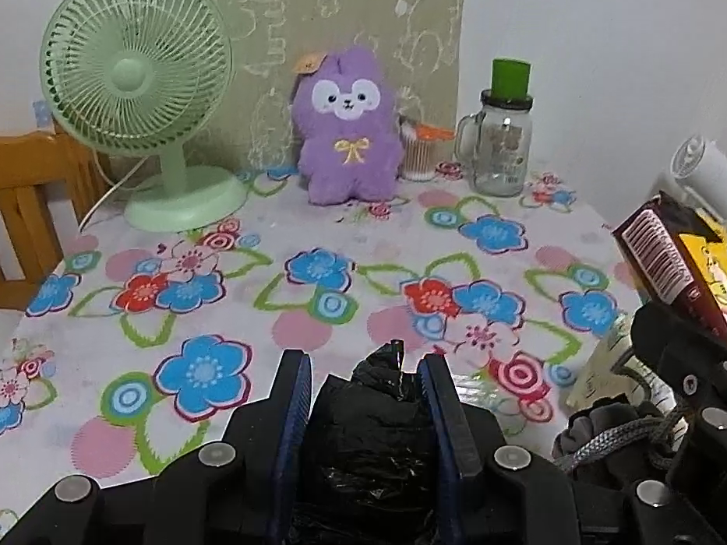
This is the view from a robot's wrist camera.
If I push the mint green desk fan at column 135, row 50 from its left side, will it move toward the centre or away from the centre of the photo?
toward the centre
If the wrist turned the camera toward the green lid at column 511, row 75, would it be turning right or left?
right
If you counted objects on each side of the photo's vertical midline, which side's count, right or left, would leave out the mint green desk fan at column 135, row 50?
right
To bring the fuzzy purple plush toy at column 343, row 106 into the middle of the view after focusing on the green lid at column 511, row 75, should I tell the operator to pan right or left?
left
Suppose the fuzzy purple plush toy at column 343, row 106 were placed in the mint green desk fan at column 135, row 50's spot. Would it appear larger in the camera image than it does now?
yes
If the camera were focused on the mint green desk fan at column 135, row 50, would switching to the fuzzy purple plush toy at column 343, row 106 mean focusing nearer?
no
